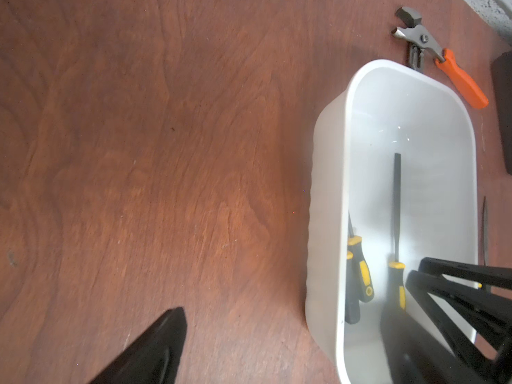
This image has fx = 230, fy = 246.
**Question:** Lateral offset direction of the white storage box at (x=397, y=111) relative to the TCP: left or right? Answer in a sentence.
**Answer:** The side of the gripper that the white storage box at (x=397, y=111) is on is the right.

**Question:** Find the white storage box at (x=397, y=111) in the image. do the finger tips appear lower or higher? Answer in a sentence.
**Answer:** In the image, the finger tips appear lower than the white storage box at (x=397, y=111).

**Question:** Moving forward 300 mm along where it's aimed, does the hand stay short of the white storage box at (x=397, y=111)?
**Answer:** no

